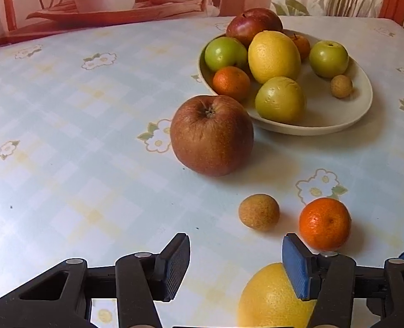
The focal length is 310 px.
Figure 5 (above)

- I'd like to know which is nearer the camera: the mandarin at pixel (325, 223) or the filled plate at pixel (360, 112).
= mandarin
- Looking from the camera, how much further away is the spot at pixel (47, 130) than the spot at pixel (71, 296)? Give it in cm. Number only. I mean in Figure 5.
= 21.4
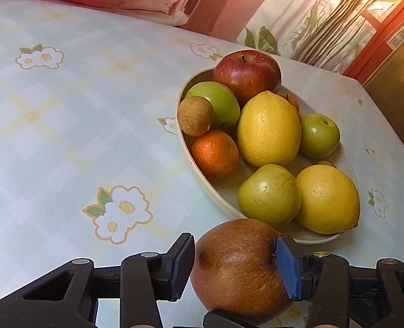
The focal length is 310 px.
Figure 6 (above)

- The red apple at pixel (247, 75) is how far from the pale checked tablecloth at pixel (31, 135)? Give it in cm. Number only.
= 18.0
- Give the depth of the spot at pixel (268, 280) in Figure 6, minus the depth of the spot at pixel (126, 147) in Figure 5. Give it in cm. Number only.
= -14.3
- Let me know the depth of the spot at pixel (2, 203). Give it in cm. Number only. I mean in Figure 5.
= 23.2
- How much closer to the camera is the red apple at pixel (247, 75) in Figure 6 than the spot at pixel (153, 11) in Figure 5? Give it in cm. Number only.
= 27.2
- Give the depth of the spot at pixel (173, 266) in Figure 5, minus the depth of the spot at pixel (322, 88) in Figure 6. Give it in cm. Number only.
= -35.1
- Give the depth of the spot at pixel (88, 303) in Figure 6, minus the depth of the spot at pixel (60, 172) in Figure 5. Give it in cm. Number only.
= -17.9
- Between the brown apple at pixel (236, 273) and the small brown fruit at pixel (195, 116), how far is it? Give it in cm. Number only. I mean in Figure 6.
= 11.6
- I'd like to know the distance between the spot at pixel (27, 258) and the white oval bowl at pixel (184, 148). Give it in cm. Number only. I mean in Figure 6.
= 12.7
